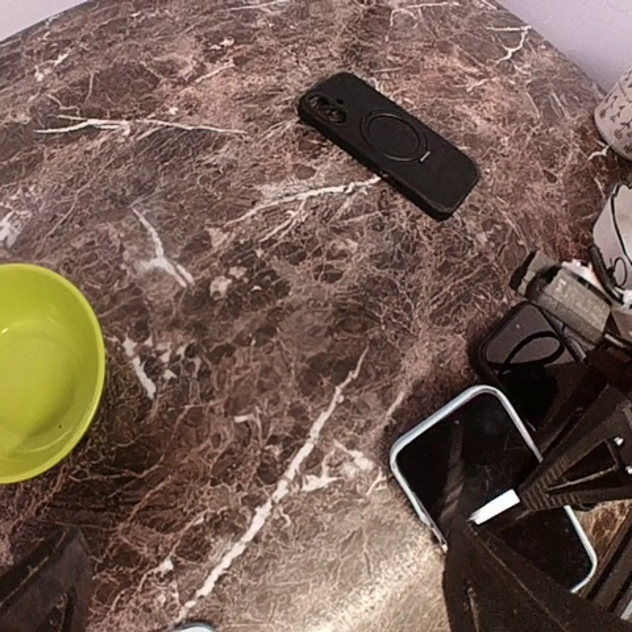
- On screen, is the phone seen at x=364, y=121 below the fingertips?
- No
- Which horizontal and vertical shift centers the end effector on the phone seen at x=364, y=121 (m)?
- Right 0.08 m, up 0.10 m
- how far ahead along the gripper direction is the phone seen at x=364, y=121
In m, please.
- Approximately 0.30 m
